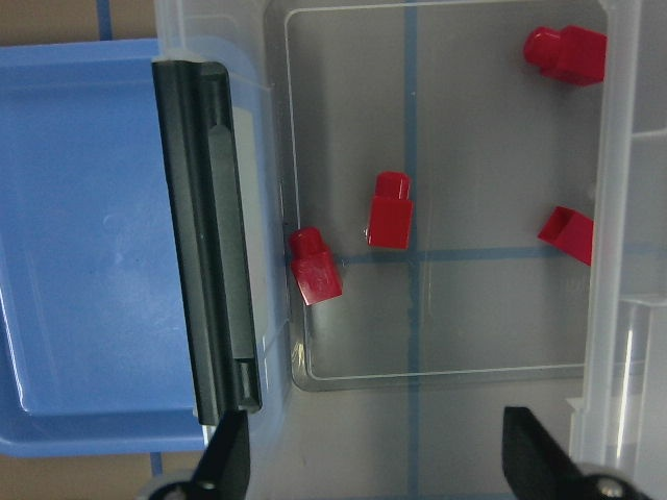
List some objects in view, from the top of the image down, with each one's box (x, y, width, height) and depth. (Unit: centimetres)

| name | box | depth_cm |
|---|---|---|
| clear plastic bin | [156, 0, 511, 499] | 40.2 |
| red toy block | [524, 26, 83, 60] | 34.2 |
| blue plastic tray | [0, 41, 203, 415] | 42.3 |
| red toy block | [367, 172, 47, 77] | 35.9 |
| red toy block | [538, 206, 56, 60] | 36.9 |
| red toy block | [289, 227, 53, 78] | 37.0 |

